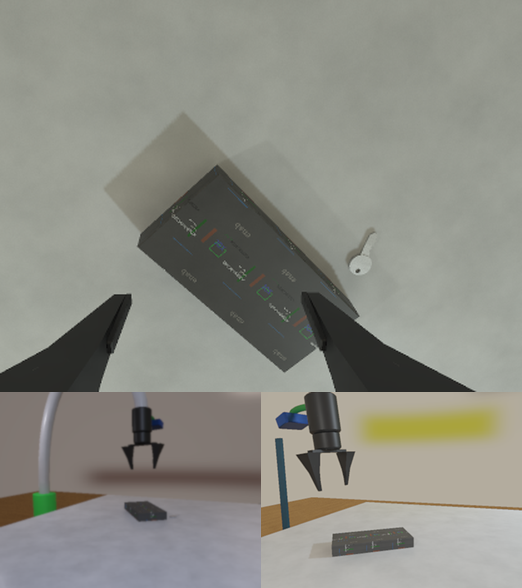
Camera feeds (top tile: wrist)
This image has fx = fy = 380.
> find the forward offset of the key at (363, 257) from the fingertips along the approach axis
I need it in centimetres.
13.6 cm.
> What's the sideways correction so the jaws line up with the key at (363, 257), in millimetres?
119 mm to the right.
